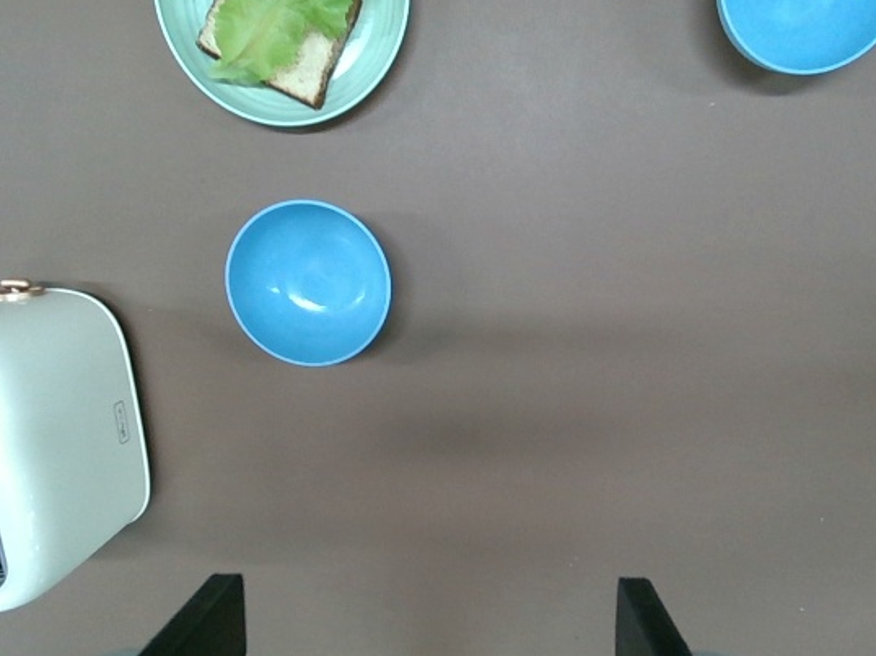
- Determine the left-right offset of the blue bowl at (308, 272) from the fingertips. Measure in mm. Number only. Count left as positive.
= 136
- Should the hand be moved left or right to match up with the white toaster at (48, 450)?
= left
- How far ahead of your fingertips is the white toaster at (48, 450), counting only the way the gripper faces (mm)? Number only.
= 293
